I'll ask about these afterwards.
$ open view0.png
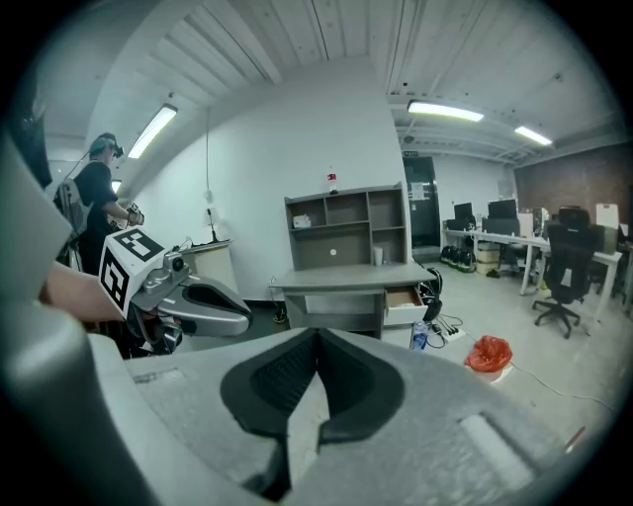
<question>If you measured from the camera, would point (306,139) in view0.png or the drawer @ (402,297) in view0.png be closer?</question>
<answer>the drawer @ (402,297) in view0.png</answer>
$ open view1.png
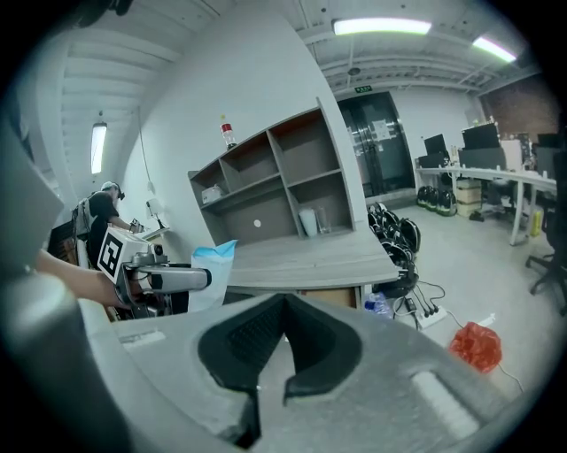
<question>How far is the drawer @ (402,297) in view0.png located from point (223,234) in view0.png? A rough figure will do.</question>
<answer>173 cm</answer>
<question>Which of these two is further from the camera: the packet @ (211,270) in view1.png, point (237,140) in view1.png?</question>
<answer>point (237,140) in view1.png</answer>
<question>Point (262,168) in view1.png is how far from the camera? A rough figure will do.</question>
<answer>71 cm</answer>
